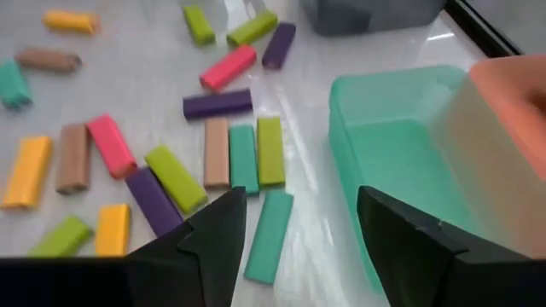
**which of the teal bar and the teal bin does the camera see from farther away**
The teal bin.

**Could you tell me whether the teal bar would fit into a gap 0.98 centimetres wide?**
No.

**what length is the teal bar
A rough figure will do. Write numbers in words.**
Eight centimetres.

